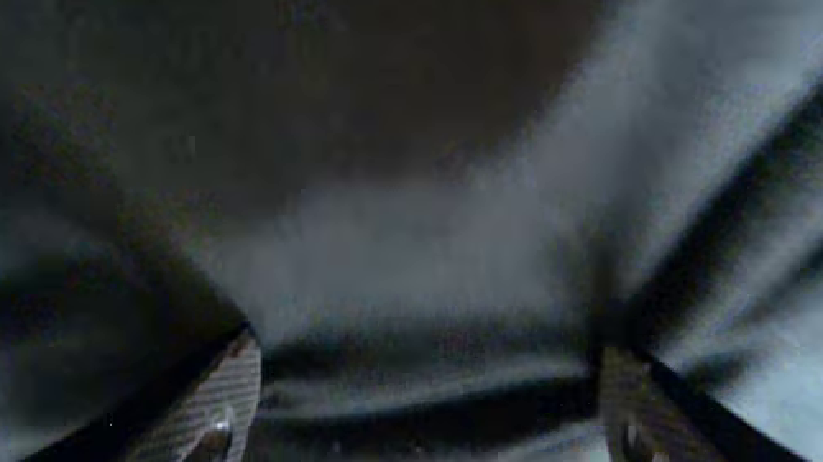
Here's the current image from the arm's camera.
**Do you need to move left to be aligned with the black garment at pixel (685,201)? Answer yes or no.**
no

